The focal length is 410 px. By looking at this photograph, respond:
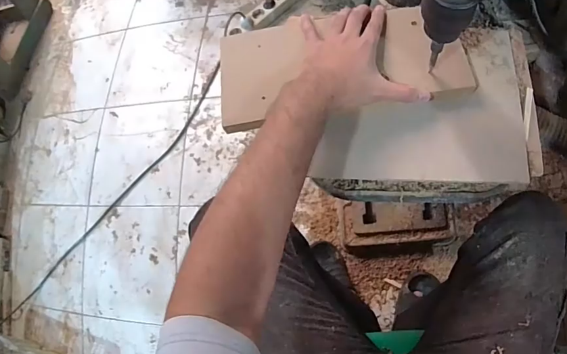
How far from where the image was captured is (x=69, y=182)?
107.6 centimetres

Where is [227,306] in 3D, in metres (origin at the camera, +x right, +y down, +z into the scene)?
(-0.045, 0.096, 0.292)

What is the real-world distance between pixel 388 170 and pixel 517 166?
0.147 metres

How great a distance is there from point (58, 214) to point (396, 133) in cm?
101.6

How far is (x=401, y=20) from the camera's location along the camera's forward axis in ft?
1.472

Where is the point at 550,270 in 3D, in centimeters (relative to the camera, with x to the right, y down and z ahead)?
(35.0, 13.3, 44.7)

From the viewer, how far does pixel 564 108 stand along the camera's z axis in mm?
903

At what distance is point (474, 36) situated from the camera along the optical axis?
44.8 cm

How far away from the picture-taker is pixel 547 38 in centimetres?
86.5

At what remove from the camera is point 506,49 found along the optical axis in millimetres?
436

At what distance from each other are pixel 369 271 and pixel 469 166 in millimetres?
512

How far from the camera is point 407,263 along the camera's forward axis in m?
0.855

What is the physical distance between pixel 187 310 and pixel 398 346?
1.179 ft

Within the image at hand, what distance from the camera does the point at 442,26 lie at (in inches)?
12.54

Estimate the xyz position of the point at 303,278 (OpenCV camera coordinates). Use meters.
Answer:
(0.023, 0.132, 0.516)

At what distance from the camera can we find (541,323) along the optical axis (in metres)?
0.417
